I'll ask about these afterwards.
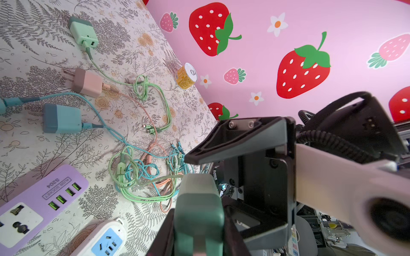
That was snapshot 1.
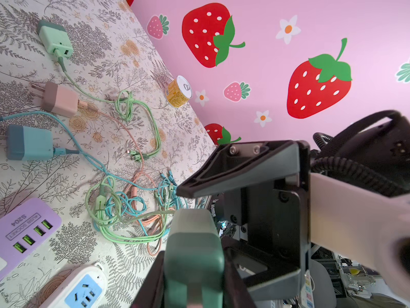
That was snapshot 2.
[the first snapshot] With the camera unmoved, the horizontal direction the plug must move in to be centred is right.
